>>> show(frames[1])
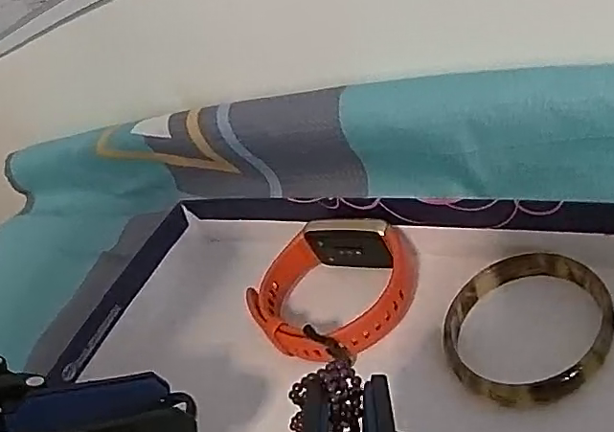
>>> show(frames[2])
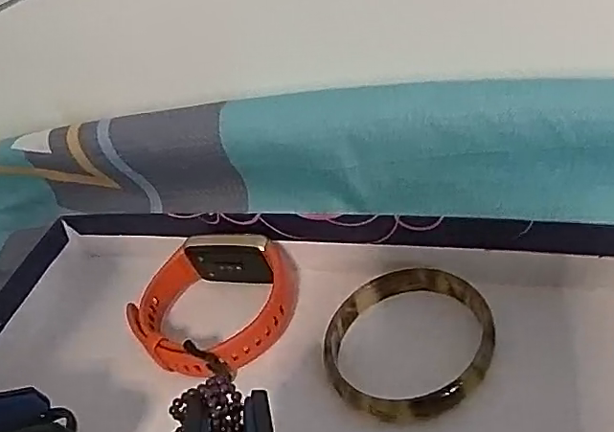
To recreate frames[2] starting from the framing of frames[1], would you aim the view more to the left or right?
Right
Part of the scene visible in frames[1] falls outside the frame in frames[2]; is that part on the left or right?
Left
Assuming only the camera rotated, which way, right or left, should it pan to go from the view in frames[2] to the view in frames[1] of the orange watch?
Left
